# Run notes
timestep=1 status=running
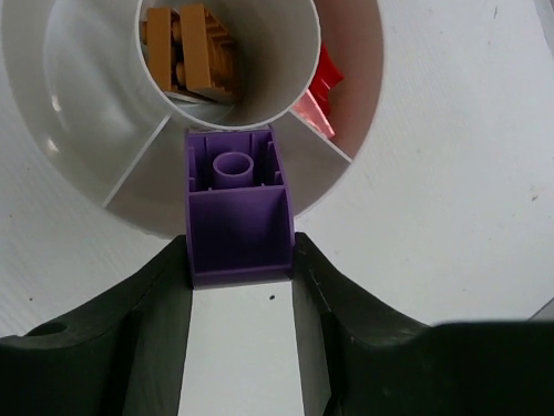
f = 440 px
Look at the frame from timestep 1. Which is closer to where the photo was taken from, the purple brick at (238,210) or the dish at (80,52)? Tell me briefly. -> the purple brick
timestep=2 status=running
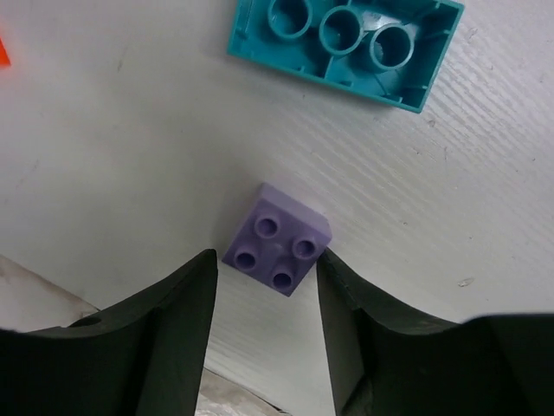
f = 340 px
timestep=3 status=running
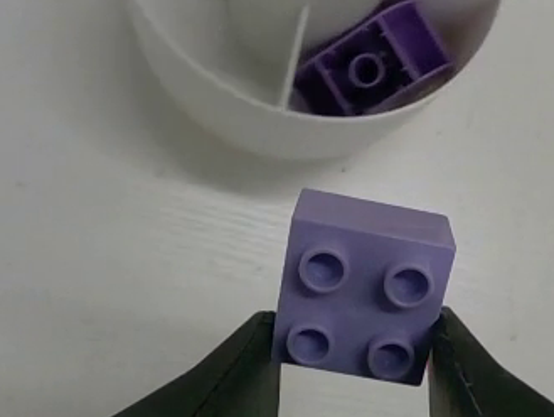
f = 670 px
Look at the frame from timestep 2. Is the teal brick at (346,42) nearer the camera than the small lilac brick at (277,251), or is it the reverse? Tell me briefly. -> It looks like the teal brick is nearer.
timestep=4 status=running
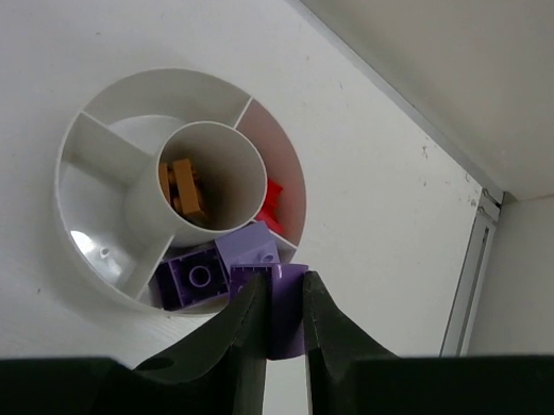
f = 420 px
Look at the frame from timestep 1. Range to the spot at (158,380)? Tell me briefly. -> Maybe 9.3 centimetres.
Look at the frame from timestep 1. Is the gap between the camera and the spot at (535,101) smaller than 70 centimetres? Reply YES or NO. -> YES
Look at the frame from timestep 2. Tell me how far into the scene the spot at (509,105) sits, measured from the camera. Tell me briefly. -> 12.6 centimetres from the camera.
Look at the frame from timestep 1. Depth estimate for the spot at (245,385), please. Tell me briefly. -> It's roughly 30.2 centimetres from the lens.
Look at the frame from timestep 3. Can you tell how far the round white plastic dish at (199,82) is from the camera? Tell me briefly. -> Its depth is about 24.2 centimetres.
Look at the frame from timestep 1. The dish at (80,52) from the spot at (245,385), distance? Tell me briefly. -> Roughly 23.1 centimetres.
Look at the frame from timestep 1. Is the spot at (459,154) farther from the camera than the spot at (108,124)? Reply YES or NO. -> YES
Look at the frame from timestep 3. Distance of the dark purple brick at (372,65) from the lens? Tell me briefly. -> About 27.0 centimetres.
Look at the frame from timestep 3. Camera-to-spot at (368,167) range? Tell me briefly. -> Maybe 33.5 centimetres.
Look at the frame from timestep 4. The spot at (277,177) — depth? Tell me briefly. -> Approximately 30.5 centimetres.
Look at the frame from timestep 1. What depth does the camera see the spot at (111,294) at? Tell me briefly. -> The camera is 9.4 centimetres from the spot at (111,294).
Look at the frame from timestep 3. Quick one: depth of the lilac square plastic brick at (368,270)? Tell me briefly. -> I'd say 12.3 centimetres.
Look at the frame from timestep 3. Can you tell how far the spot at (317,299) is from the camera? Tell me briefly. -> Somewhere near 12.7 centimetres.
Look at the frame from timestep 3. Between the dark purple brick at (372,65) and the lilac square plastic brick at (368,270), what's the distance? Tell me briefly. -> I get 16.4 centimetres.
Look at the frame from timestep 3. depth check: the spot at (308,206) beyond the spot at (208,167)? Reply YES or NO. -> NO
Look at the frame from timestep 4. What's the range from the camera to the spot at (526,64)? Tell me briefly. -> That's 42.2 centimetres.
